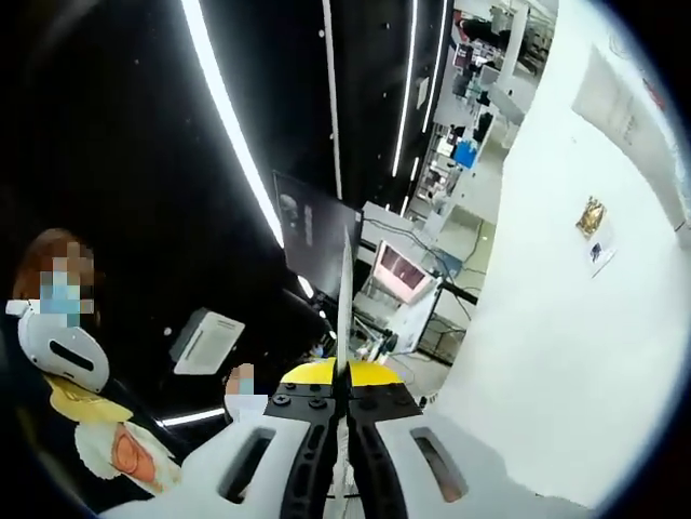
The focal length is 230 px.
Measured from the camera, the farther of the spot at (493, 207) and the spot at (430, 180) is the spot at (430, 180).
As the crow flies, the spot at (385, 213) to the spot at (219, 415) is 583 cm.
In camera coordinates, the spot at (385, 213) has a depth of 503 cm.
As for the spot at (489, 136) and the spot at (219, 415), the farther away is the spot at (219, 415).
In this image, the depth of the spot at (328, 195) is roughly 66 cm.
